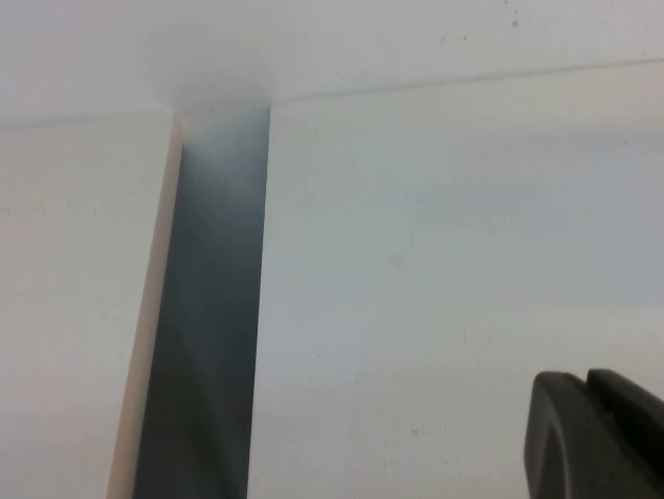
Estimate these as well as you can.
### How far is the point at (x=73, y=256) from where the picture was taken, in cm? Leave out the unit.
43.7

### How far is the point at (x=83, y=228) to the point at (x=73, y=256), in cm? Leave out the unit.
3.4

### What's the distance to the point at (x=574, y=242) from the camera position, in cm? Leave out the unit.
39.2

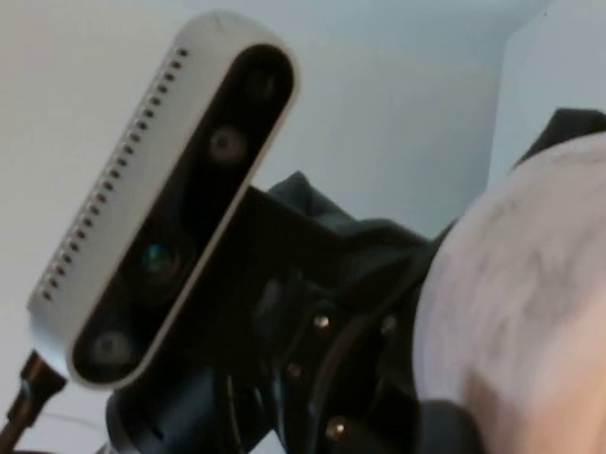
### How far is the point at (x=209, y=111) from where the picture was taken, in cm? Leave out the unit.
20.9

### How far is the point at (x=333, y=177) to the point at (x=330, y=77), in cm? Leave out the unit.
15.5

### What's the distance to the point at (x=45, y=29) from the camera position, in cm? Leave out the unit.
134.7

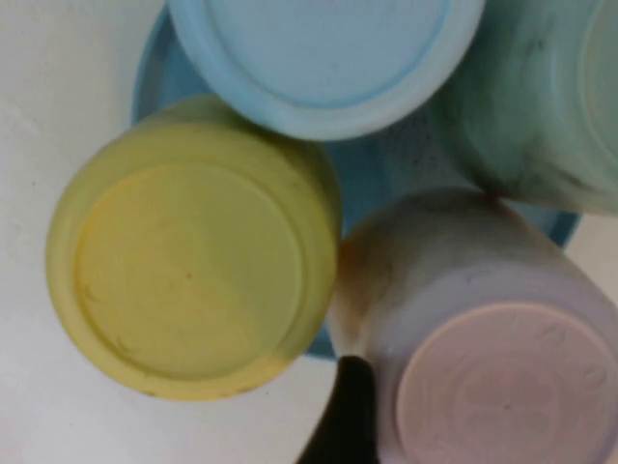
### How far is the point at (x=492, y=81) from where the picture was taken, in cm? Leave out the unit.
14.0

### How far is the point at (x=71, y=417) to the point at (x=297, y=304), in cm? Leave out the unit.
21.8

### What's the distance to the point at (x=609, y=254) from the camera position, in cm? Leave out the unit.
26.1

